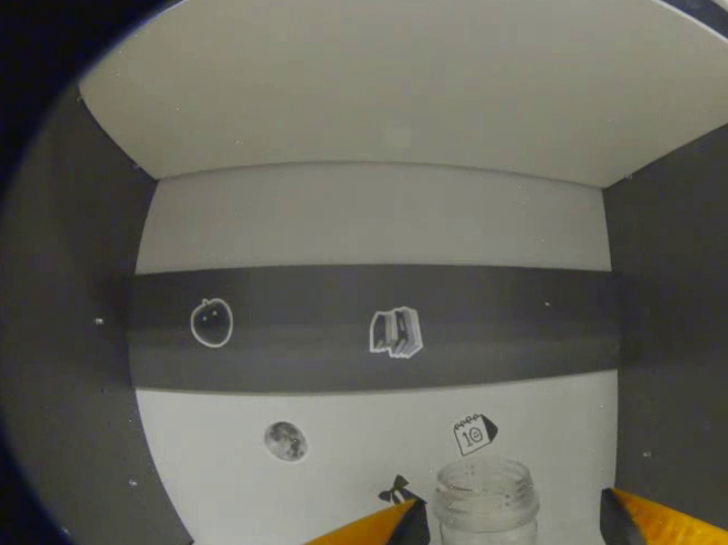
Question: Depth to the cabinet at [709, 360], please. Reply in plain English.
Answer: The distance between the lens and the cabinet at [709, 360] is 16.3 centimeters.

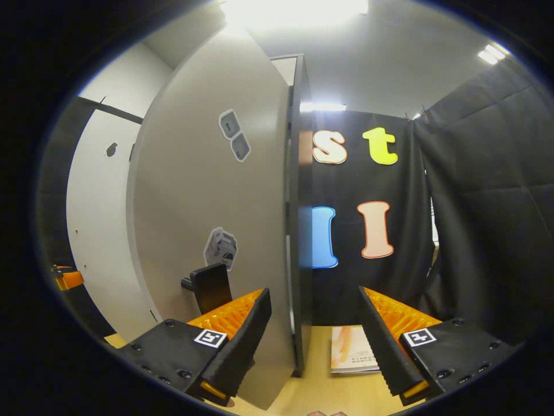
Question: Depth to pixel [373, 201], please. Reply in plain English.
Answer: The distance between the lens and pixel [373, 201] is 79.3 centimeters.

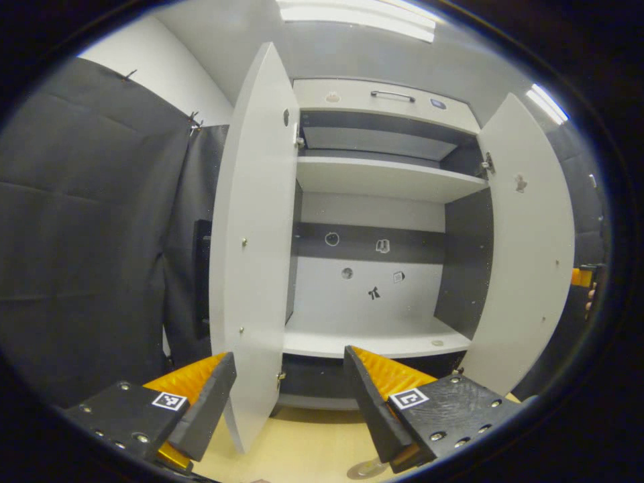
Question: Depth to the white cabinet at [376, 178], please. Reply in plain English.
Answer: The distance between the lens and the white cabinet at [376, 178] is 52.0 centimeters.

